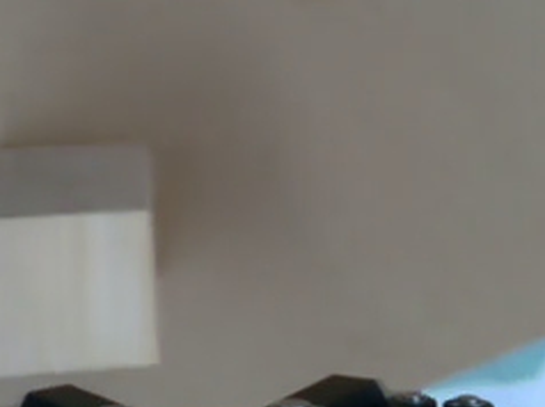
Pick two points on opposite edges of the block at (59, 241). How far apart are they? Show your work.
Actual size: about 8.1 cm
Opposite edges: (56, 146), (65, 370)
Apparent size = sqrt((65 - 56)^2 + (370 - 146)^2) = 224 px
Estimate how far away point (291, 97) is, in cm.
38.6
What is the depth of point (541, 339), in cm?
43.8
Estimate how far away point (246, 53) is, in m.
0.38
